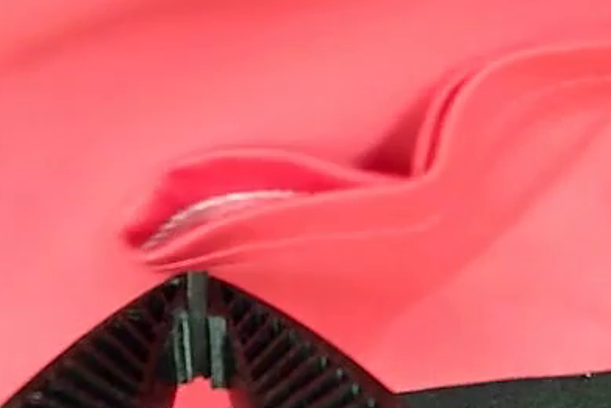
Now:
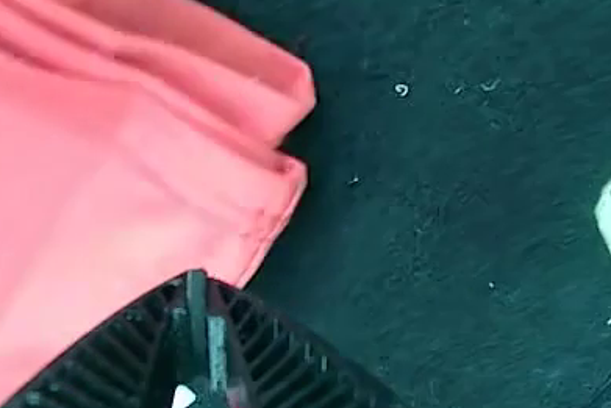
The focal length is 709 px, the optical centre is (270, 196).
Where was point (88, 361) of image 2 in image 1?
on the gripper
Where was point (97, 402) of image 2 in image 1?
on the gripper
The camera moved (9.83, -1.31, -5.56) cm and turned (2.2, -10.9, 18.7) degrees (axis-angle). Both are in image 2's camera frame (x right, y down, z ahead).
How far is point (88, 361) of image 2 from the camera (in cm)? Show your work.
Same point in image 1: it moves with the camera, so can't triangulate
Depth by eye ≈ 10.6 cm
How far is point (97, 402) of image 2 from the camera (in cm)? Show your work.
Same point in image 1: it moves with the camera, so can't triangulate
Depth by eye ≈ 9.7 cm
